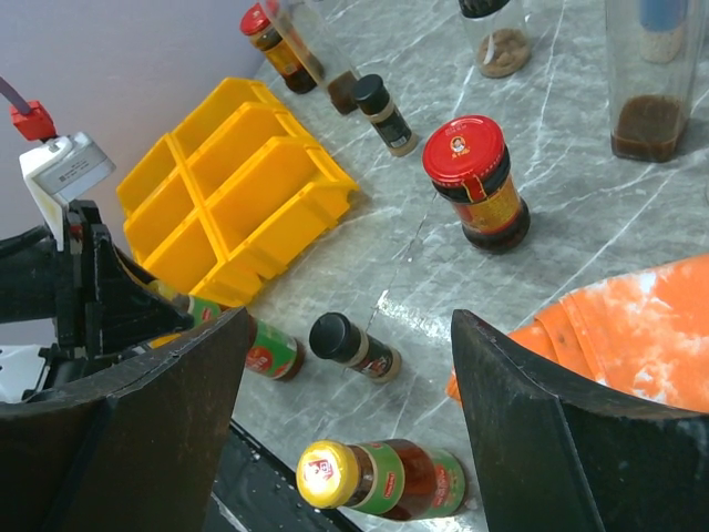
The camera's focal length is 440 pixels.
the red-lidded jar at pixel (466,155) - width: 5.3 centimetres
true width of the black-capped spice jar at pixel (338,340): 3.3 centimetres
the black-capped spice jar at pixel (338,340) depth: 35.9 centimetres
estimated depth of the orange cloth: 32.1 centimetres
